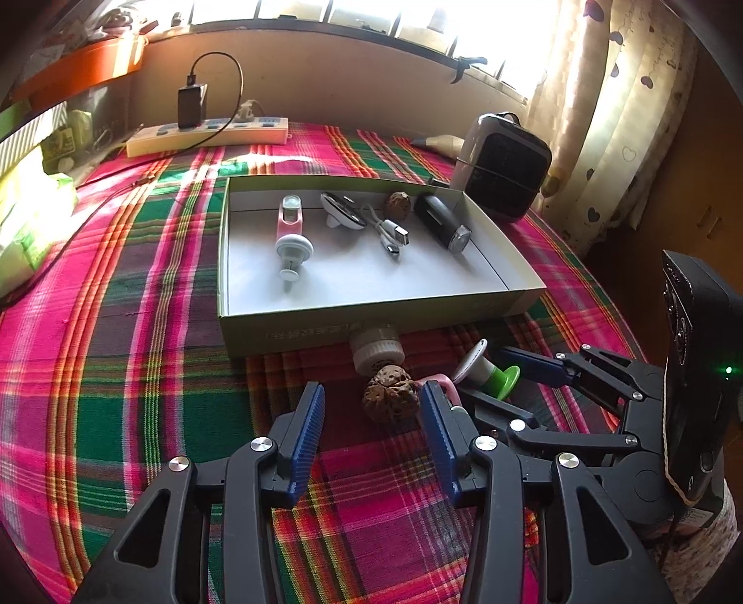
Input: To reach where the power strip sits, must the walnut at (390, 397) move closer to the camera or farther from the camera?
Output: farther
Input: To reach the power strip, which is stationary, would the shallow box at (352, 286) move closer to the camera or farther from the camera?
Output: farther
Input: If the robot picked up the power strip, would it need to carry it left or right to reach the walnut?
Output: right
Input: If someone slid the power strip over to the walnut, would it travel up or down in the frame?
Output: down
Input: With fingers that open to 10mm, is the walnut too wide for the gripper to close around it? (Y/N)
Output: Y
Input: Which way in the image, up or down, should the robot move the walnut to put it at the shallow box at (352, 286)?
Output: up
